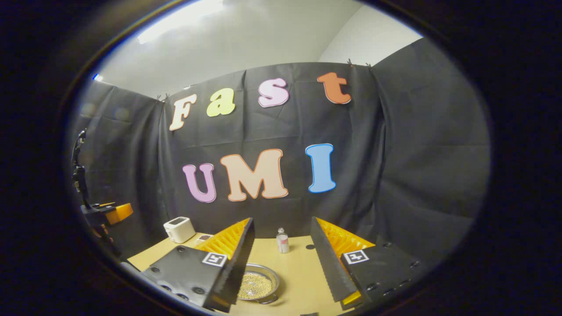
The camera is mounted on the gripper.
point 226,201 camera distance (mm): 812
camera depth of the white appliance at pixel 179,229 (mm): 649
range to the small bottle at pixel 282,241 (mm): 617
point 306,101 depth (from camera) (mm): 770
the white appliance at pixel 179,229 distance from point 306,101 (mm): 1251
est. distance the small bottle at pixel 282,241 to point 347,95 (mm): 1065
